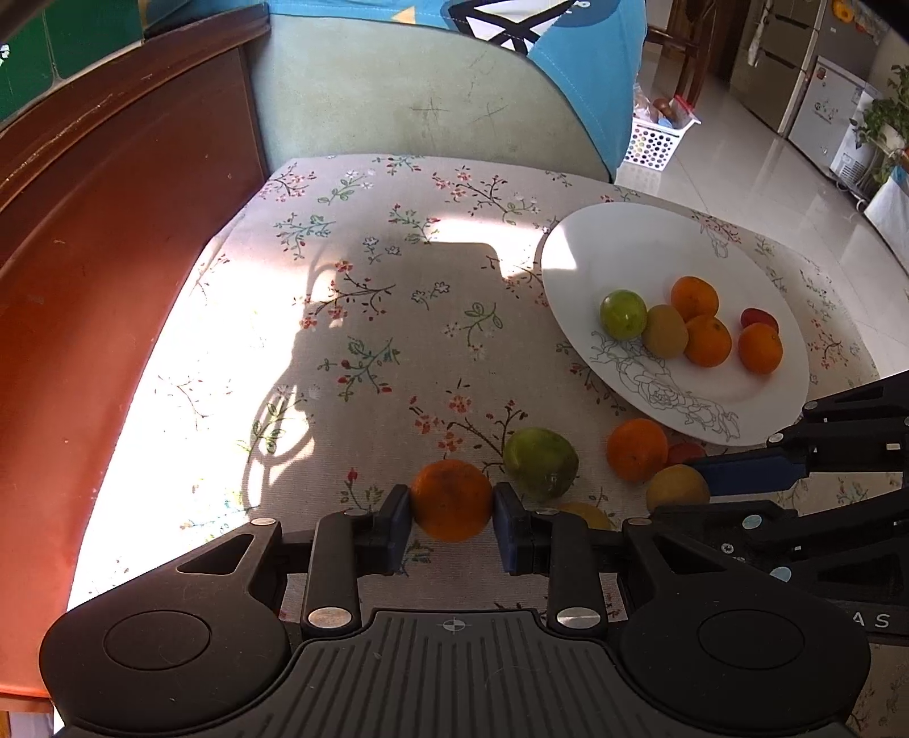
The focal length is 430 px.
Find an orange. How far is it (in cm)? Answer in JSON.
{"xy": [450, 498], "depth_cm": 14.0}
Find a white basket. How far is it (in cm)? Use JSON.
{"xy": [659, 142], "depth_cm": 97.2}
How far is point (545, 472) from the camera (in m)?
0.168
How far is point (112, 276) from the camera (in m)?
0.170
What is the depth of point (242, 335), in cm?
22.4
